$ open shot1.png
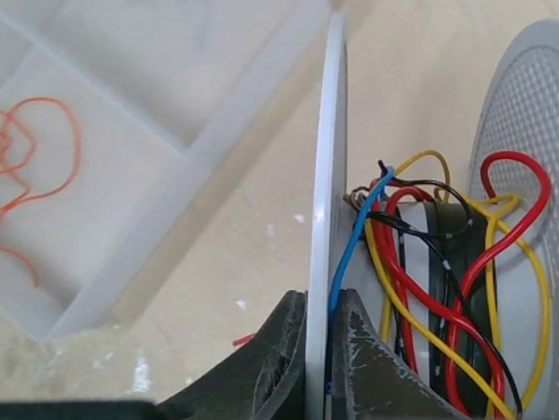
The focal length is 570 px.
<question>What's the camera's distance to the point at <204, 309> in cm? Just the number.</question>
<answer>40.6</answer>
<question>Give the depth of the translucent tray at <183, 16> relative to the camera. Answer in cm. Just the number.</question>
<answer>42.4</answer>
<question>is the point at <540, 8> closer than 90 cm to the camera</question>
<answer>yes</answer>
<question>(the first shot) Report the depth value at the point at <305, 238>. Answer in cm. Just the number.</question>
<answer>39.6</answer>
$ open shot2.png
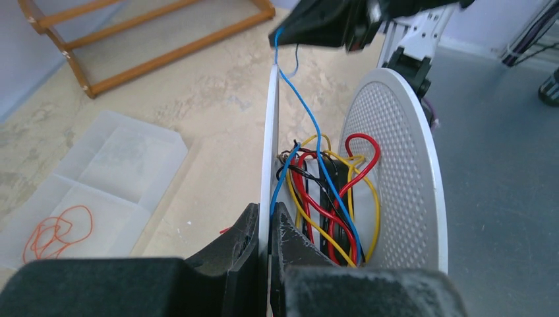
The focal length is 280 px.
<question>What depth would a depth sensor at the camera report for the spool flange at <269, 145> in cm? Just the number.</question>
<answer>10.9</answer>
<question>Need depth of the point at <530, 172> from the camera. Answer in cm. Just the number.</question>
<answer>55.0</answer>
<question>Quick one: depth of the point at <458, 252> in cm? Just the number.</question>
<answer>47.6</answer>
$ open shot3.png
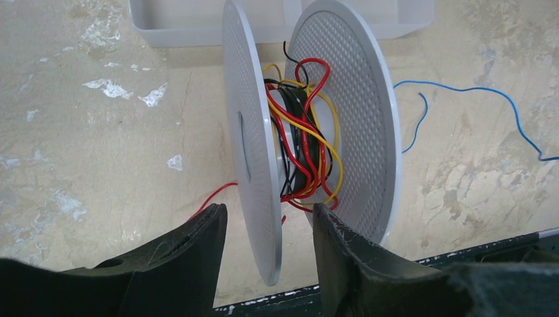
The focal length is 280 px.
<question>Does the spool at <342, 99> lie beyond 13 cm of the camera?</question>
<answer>yes</answer>
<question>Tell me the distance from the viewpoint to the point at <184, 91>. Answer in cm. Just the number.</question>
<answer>29.2</answer>
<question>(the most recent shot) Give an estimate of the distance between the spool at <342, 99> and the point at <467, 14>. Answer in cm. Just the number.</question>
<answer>32.0</answer>
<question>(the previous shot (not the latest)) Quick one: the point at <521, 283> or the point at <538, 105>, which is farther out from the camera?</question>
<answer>point at <538, 105></answer>
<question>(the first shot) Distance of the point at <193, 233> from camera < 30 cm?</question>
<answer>no</answer>
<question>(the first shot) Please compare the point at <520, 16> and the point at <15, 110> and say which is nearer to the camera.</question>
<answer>point at <520, 16></answer>
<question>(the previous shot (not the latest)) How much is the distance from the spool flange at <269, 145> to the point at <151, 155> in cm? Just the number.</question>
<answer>51.7</answer>
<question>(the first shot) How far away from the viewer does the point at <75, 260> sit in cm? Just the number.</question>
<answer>42.5</answer>
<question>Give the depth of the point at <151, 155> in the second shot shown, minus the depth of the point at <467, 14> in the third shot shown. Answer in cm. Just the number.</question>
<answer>19.0</answer>
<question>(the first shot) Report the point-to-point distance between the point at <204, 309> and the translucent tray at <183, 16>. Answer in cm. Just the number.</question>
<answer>21.1</answer>
